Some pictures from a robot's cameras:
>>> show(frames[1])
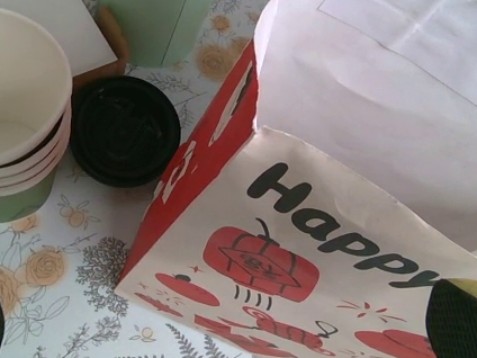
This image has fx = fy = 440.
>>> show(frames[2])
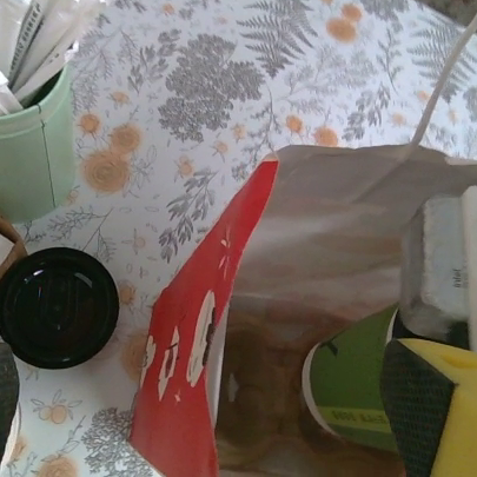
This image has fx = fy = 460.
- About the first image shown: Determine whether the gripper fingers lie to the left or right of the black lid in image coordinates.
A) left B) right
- B
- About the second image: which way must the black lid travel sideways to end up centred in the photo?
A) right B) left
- A
